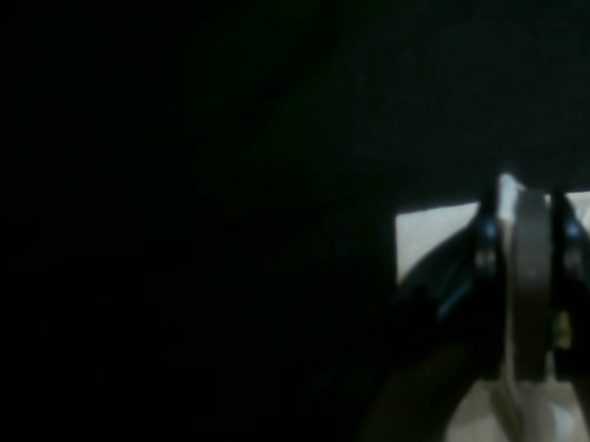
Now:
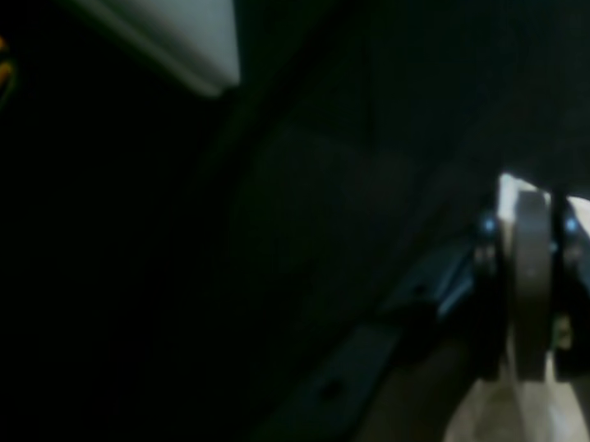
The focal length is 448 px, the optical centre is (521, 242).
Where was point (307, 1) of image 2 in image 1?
out of view
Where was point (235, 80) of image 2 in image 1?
out of view
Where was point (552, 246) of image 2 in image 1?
on the gripper
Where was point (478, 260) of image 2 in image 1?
on the gripper
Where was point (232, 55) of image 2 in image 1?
out of view
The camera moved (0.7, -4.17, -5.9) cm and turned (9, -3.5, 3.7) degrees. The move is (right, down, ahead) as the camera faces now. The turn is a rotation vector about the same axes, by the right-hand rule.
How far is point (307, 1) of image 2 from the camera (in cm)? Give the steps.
Same point in image 1: out of view, so can't triangulate
Estimated depth ≈ 26.7 cm
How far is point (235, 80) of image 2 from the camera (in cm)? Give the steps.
Same point in image 1: out of view, so can't triangulate
Estimated depth ≈ 25.9 cm
